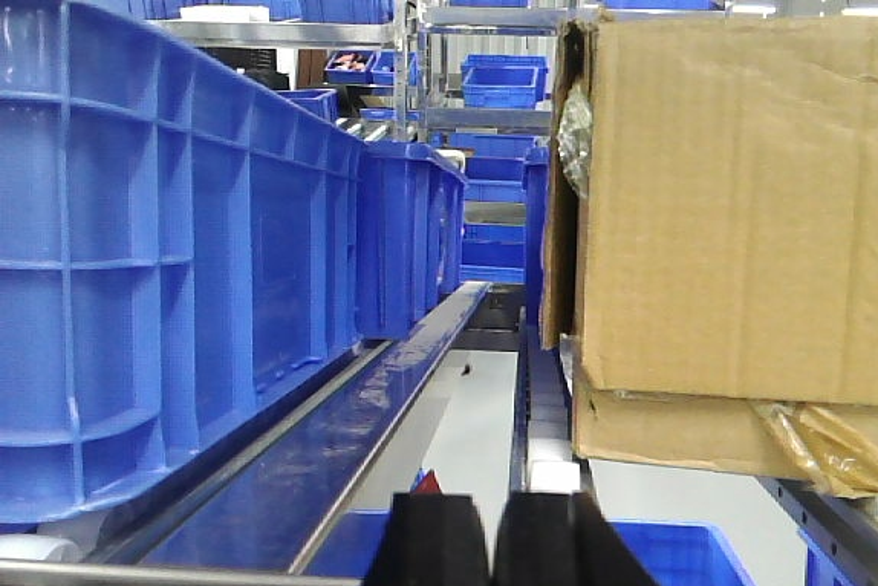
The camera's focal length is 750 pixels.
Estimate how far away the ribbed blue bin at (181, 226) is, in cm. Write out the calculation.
Real size ~ 16.0 cm
Endpoints: (181, 43), (181, 464)
Apparent size = 464 - 43 = 421 px
Depth = focal length * real size / apparent size = 750 * 16.0 / 421 = 28.5 cm
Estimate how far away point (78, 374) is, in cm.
24.9
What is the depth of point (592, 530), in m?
0.100
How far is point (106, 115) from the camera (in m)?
0.247
